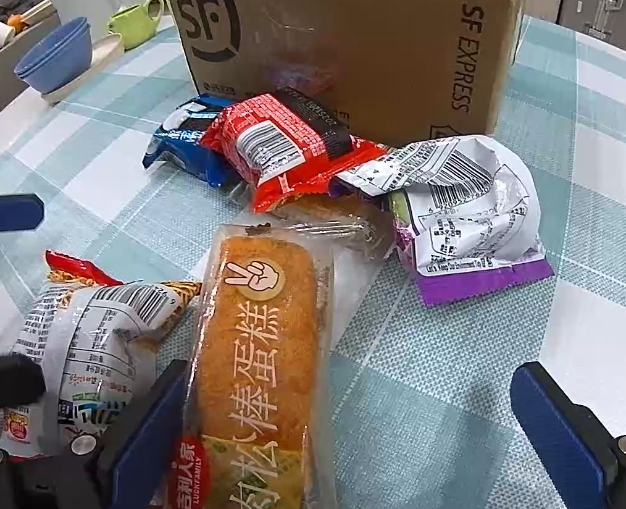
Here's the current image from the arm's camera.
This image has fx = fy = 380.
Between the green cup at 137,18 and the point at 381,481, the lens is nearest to the point at 381,481.
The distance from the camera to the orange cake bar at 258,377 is 9.9 cm.
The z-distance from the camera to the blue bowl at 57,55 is 49.3 cm.
